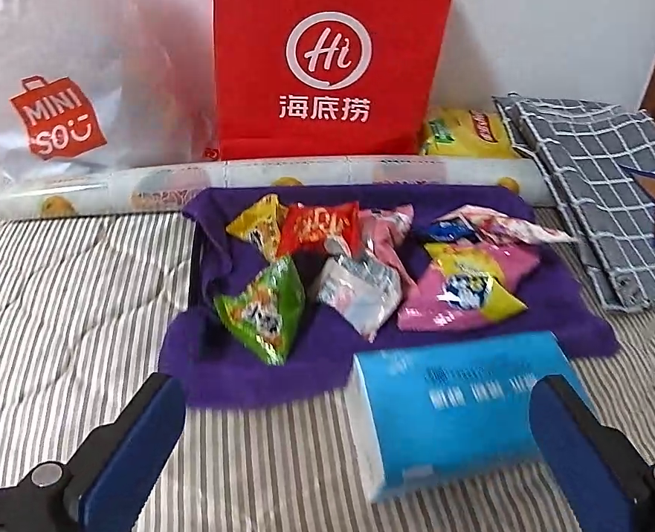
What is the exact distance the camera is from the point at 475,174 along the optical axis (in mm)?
480

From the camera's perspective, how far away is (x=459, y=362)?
11.24 inches

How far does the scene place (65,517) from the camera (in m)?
0.062

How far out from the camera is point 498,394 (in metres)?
0.269

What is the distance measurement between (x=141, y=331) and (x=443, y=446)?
0.253 metres

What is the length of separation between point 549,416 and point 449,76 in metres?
0.568

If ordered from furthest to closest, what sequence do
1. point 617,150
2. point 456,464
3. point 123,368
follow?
point 617,150 > point 123,368 > point 456,464

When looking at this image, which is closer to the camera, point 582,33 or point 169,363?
point 169,363

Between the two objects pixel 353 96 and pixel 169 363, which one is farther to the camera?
pixel 353 96

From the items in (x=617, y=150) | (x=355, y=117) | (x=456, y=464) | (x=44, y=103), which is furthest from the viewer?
(x=617, y=150)

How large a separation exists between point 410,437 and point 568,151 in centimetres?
44.0

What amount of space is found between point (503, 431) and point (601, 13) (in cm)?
61.1

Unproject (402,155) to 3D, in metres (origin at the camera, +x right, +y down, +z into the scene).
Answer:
(0.085, -0.126, 0.508)

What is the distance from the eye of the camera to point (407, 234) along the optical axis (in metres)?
0.428

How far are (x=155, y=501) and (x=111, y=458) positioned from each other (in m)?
0.229

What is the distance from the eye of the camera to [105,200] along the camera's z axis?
42.8 cm

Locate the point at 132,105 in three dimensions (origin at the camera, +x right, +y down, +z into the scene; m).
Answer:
(-0.191, -0.154, 0.396)

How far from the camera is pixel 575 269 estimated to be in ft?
1.479

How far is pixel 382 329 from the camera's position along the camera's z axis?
1.216ft

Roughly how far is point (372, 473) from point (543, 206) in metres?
0.408

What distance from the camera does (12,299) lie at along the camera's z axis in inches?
14.20

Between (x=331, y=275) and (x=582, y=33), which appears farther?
(x=582, y=33)

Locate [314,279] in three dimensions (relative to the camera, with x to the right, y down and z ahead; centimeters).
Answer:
(-1.1, 1.1, 38.8)
